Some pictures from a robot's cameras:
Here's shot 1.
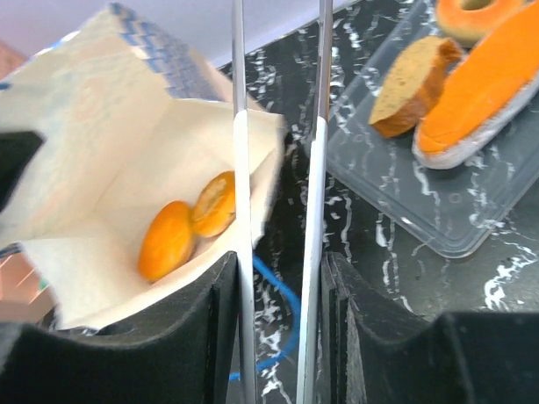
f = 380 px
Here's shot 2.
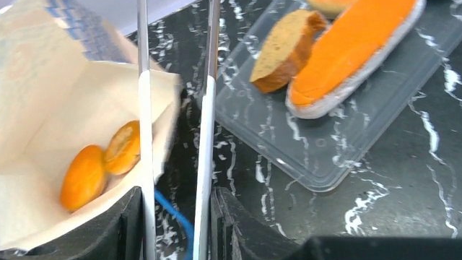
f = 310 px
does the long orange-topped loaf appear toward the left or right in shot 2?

right

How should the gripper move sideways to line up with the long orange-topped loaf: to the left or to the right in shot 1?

right

